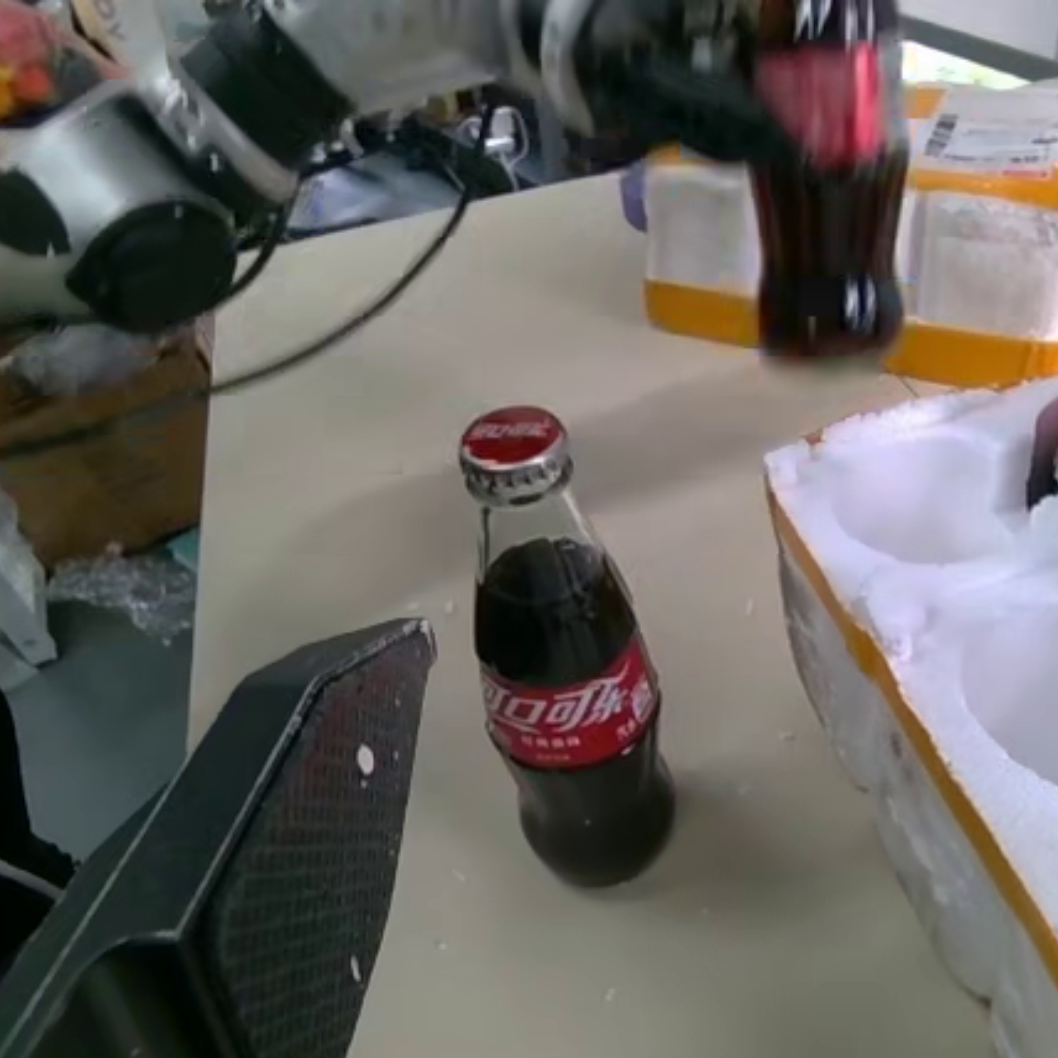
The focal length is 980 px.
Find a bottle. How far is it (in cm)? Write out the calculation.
Location: (572, 693)
Opposite edges: (477, 659), (638, 634)
Apparent span = sqrt((638 - 477)^2 + (659 - 634)^2) = 163 px
Real span ≈ 4.8 cm
Distance = focal length * real span / apparent span = 980 * 4.8 / 163 = 28.9 cm
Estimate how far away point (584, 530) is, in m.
0.27
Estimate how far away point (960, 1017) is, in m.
0.28
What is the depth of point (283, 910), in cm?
6.5
